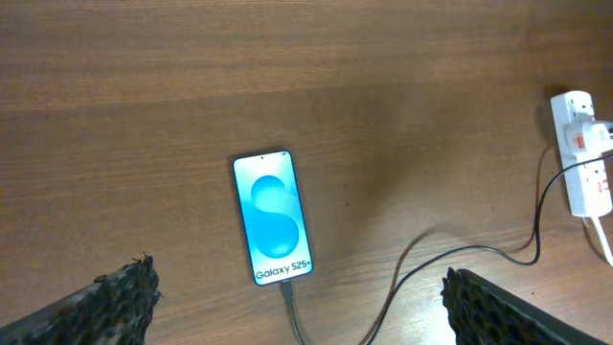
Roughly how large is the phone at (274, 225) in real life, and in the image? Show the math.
Real span ≈ 15.7 cm
Endpoints: (260, 154), (285, 279)
Span in the image = sqrt((285 - 260)^2 + (279 - 154)^2) = 127 px
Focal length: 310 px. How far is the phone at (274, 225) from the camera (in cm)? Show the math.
Distance = focal length * real span / span in the image = 310 * 15.7 / 127 = 38.3 cm
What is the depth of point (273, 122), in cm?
40.4
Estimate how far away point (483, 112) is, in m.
0.488
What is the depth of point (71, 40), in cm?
35.5
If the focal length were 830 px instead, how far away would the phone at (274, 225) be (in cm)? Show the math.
Distance = focal length * real span / span in the image = 830 * 15.7 / 127 = 102.6 cm
